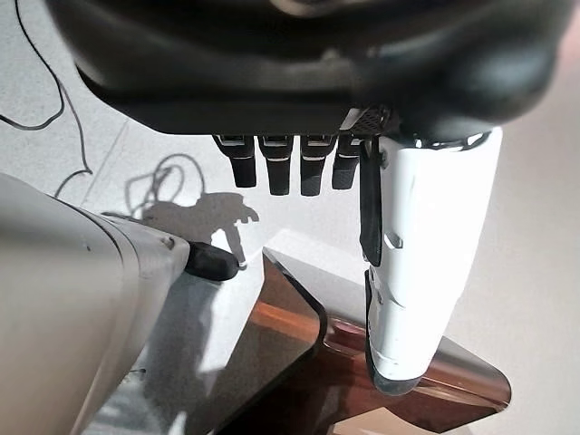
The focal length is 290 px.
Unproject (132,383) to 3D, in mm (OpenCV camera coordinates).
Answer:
(-291, 293, 511)

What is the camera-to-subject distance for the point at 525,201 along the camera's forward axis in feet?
2.992

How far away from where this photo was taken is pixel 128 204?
0.547m

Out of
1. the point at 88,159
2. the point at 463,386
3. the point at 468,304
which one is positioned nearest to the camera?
the point at 463,386

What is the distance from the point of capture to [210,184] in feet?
1.978

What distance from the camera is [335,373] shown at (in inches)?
10.96

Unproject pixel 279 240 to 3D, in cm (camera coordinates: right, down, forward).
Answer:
(-4.4, 5.7, 63.9)

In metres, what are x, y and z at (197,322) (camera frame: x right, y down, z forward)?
(-0.196, 0.205, 0.560)

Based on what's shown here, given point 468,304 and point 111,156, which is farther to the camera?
point 468,304

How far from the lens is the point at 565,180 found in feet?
3.238

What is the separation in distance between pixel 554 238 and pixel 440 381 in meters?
0.921

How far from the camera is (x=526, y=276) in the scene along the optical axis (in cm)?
87.2

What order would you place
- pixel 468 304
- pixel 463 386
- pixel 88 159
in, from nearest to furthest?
pixel 463 386 < pixel 88 159 < pixel 468 304

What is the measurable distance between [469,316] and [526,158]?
0.546m

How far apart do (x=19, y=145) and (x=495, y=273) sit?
1124 millimetres

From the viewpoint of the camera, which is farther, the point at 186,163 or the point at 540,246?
the point at 540,246

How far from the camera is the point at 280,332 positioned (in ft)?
1.990

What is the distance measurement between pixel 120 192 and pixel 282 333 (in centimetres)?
41.7

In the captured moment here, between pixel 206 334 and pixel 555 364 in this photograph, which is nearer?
pixel 206 334

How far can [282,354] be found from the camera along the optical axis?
0.604 meters

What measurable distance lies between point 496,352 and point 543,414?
24.7 cm

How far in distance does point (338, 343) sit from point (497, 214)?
826 mm

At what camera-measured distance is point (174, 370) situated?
0.536 m
